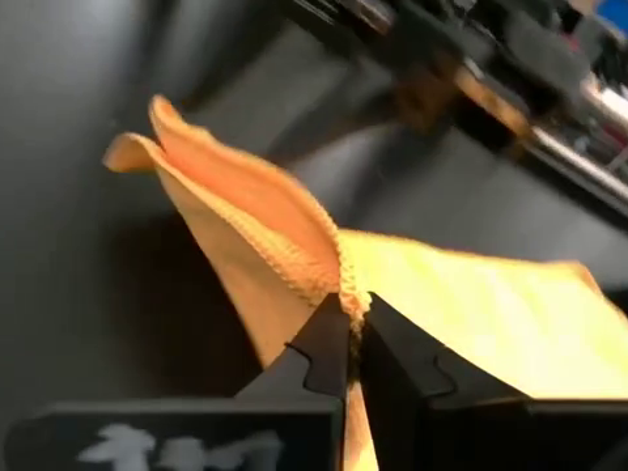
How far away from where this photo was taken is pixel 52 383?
0.455 feet

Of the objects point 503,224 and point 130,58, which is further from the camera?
point 503,224

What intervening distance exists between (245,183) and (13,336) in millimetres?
95

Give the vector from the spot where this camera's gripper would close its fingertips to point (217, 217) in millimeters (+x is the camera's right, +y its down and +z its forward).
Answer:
(-43, -25, 39)

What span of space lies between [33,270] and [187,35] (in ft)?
0.802

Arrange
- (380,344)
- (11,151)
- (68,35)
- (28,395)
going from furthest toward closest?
(68,35) → (11,151) → (28,395) → (380,344)

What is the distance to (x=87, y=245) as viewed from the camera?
178mm

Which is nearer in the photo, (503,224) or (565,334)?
(565,334)

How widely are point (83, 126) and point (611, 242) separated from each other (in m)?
0.528

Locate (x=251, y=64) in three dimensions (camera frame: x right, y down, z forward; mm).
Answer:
(-52, -142, 353)

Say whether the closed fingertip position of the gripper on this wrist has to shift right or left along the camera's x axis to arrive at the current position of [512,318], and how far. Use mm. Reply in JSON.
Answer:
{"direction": "right", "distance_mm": 122}

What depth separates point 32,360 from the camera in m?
0.140

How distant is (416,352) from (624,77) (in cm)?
267.2

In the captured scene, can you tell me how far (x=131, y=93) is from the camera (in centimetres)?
25.6

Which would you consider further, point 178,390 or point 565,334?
point 565,334

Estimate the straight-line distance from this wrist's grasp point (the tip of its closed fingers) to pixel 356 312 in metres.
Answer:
0.016

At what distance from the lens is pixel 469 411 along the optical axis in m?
0.046

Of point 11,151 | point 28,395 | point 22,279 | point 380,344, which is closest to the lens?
point 380,344

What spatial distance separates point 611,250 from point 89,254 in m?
0.508

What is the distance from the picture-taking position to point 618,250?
0.471 metres

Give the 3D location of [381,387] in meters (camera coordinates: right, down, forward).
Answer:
(0.013, 0.029, 0.080)

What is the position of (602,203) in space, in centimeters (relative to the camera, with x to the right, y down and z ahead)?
(37.5, -4.2, 55.2)

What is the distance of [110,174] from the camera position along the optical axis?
208 mm

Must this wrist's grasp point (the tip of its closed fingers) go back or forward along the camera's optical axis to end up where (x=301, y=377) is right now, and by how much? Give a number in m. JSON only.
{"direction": "back", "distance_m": 0.046}

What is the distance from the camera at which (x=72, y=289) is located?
0.162 m

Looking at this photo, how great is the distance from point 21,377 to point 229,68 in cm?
26.5

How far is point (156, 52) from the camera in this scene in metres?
0.298
